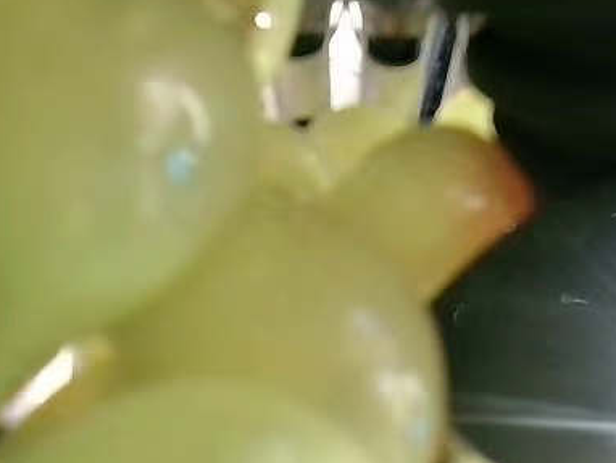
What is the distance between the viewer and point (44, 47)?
53mm

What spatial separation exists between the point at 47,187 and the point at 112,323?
0.056 ft

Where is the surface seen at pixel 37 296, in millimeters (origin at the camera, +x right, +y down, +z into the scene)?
(-26, 6, 51)

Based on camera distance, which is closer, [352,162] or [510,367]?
[510,367]

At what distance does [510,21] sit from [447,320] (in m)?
0.03

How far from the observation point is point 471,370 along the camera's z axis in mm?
60

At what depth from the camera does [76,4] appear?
6.7 cm

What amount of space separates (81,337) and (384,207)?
0.04 m

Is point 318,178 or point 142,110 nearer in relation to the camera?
point 142,110

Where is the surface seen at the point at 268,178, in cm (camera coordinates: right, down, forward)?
(-0.5, -0.7, 7.3)

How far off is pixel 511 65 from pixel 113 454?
5.8 cm

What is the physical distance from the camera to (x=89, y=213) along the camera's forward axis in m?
0.05

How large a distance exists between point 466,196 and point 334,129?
0.132 ft

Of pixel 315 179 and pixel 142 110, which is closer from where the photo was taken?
pixel 142 110

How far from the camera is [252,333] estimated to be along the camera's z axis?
5.6 cm

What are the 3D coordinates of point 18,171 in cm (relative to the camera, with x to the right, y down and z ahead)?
(-2.5, -0.5, 4.8)

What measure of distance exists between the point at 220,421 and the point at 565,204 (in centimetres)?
4.3

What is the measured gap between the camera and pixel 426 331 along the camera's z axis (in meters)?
0.06

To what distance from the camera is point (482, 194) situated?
62 mm

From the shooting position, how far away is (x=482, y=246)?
61 millimetres

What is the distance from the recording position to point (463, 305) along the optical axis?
5.9cm
